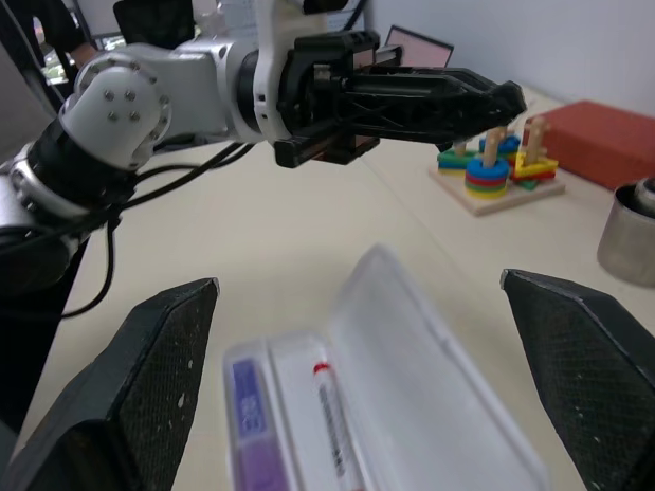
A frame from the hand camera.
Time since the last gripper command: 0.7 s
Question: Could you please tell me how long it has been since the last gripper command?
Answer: 0.7 s

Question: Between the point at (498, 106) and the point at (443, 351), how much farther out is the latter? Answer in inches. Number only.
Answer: 2.8

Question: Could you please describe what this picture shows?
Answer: A robot gripper's two dark fingers frame an open white case holding a red-tipped pen-like item and a purple item on a pale table, with another robot arm, a colourful stacking toy, a reddish box and a metal container beyond.

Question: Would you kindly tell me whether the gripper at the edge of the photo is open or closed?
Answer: It is open.

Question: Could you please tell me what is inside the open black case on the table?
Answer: The case is white, not black; it holds a red-tipped pen-like item and a purple item.

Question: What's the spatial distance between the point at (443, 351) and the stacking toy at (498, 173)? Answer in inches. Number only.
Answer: 12.3

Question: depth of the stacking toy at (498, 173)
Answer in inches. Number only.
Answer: 19.0

